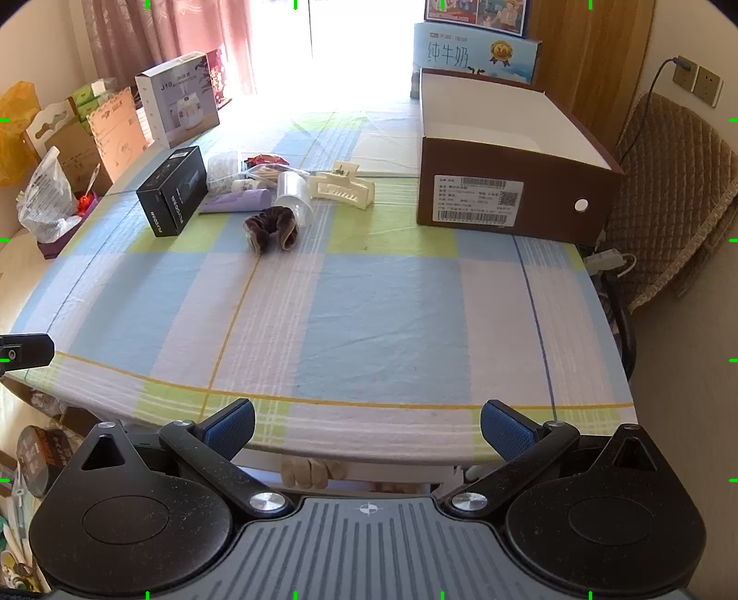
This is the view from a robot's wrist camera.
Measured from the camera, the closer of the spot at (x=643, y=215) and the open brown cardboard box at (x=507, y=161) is the open brown cardboard box at (x=507, y=161).
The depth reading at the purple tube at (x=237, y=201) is 415 mm.
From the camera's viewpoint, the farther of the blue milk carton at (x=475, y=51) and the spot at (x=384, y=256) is the blue milk carton at (x=475, y=51).
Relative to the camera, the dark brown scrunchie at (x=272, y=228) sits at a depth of 364 mm.
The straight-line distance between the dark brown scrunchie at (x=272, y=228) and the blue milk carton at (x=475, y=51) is 580 mm.
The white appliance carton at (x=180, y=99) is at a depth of 523 mm.
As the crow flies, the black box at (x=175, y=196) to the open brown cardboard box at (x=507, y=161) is 403 mm.
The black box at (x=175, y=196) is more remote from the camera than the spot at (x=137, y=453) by 317 mm.
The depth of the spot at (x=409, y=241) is 384 mm.
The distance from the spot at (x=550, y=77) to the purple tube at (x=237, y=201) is 832 mm.
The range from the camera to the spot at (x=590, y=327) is 305 mm.
